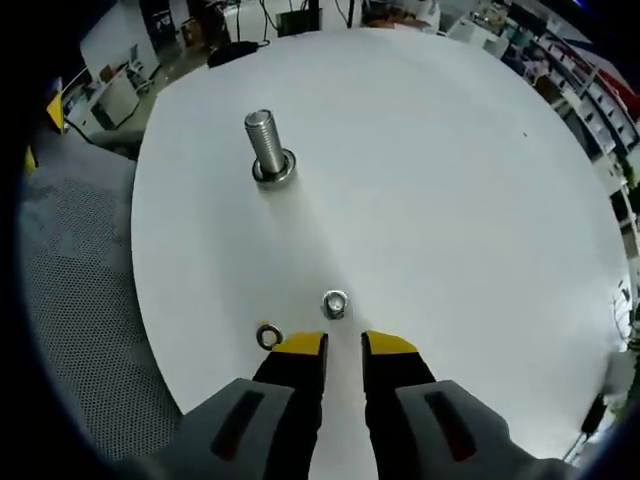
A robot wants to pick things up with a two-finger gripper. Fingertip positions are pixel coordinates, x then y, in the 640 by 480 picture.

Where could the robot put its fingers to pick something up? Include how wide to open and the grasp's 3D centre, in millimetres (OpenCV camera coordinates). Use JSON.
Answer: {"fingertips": [[241, 159], [294, 140]], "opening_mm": 42, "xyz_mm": [-49, -67, 139]}

